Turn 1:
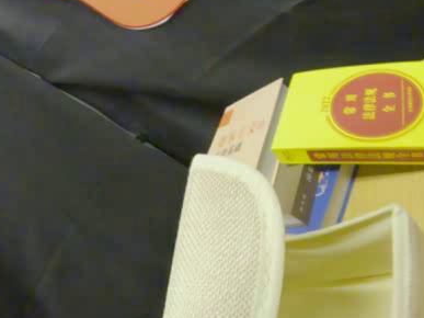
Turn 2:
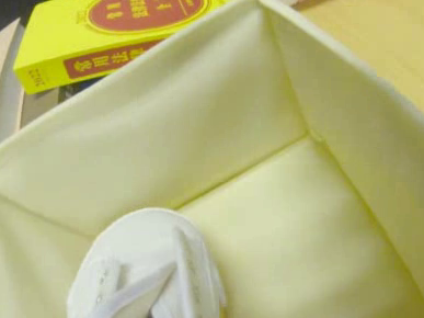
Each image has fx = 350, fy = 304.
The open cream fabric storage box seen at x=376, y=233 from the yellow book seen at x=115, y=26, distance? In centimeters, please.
About 32.1 centimetres

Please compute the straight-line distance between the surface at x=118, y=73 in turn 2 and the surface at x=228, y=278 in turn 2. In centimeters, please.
About 18.1 centimetres

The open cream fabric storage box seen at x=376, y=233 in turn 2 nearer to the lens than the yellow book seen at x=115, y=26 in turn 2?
Yes

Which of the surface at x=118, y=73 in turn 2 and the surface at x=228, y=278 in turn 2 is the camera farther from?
The surface at x=228, y=278 in turn 2

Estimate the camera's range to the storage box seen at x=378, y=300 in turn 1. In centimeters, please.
About 33.4 centimetres

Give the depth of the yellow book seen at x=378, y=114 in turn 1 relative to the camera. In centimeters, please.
About 43.3 centimetres

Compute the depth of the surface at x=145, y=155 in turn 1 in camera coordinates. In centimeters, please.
About 103.8 centimetres

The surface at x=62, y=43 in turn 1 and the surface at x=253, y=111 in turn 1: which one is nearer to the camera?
The surface at x=253, y=111 in turn 1

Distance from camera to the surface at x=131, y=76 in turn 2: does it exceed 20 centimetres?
No

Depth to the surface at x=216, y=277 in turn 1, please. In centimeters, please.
About 13.0 centimetres

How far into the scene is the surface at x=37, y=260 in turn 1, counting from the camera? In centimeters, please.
About 85.9 centimetres

